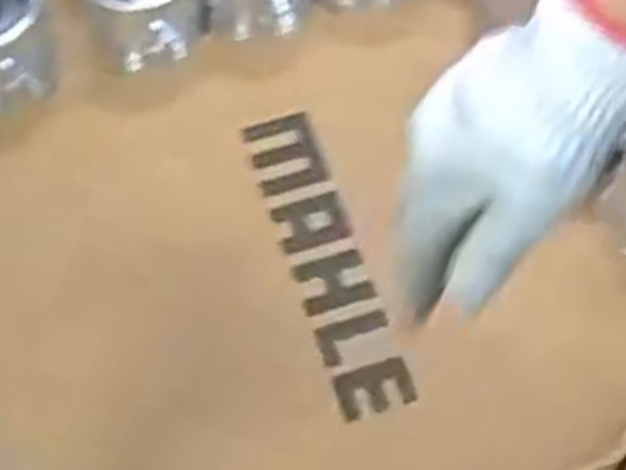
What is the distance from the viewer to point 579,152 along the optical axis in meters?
0.396

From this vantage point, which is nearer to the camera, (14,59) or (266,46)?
(14,59)

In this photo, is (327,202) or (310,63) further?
(310,63)

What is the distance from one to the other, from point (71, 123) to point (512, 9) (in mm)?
343

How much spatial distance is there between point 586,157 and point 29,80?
1.548 ft

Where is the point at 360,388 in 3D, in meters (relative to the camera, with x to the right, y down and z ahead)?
(0.031, 0.099, 0.682)

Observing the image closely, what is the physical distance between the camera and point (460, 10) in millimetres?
812

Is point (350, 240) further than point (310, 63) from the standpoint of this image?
No

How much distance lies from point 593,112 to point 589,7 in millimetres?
37

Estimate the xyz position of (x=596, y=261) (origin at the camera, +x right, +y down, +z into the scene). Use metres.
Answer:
(0.191, 0.018, 0.728)

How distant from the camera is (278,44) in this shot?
80.5 cm

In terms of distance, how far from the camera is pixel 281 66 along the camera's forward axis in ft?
2.652

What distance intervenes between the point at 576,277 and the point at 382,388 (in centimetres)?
15.7

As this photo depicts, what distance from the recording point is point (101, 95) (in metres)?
0.781

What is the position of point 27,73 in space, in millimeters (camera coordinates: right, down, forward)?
(-203, -115, 735)

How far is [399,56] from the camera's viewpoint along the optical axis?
2.686 feet

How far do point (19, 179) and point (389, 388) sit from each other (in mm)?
305

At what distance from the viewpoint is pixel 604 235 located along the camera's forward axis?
725 millimetres

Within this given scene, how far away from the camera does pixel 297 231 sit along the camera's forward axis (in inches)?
28.78

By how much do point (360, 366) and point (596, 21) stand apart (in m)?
0.355

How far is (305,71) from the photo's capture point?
0.812 metres
